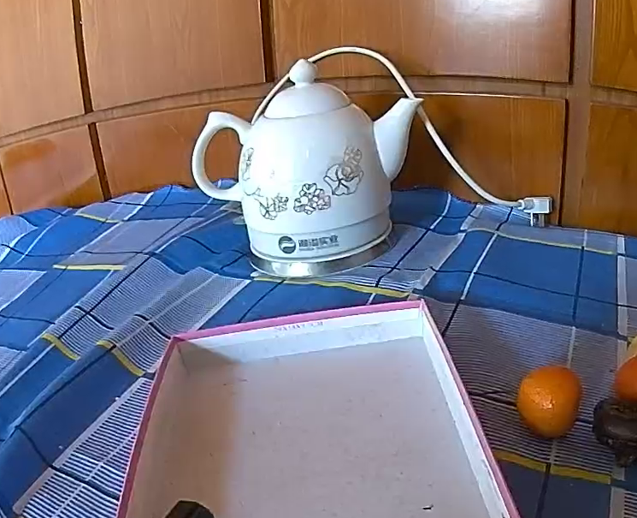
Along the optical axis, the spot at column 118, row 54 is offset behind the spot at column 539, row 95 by 23.7 centimetres.
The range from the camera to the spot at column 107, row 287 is 51.8 centimetres.
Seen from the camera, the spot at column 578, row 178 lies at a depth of 55.4 centimetres.
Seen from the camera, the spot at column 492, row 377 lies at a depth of 33.1 centimetres.
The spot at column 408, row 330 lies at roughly 37.4 centimetres from the camera.
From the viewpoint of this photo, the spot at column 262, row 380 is 36.0 centimetres away.
